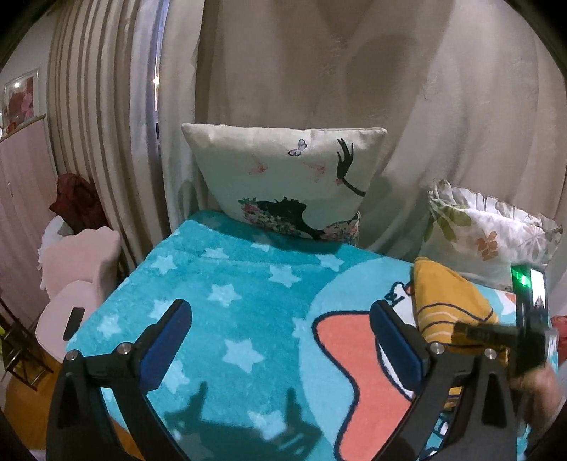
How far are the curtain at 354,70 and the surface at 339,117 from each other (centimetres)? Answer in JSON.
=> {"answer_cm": 10.7}
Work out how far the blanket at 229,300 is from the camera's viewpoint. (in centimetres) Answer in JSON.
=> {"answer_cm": 34.7}
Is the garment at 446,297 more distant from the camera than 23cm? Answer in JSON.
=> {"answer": true}
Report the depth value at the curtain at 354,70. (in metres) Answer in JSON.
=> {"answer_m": 0.305}
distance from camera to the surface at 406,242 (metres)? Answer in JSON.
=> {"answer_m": 0.463}
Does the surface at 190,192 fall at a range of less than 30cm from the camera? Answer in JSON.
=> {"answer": false}
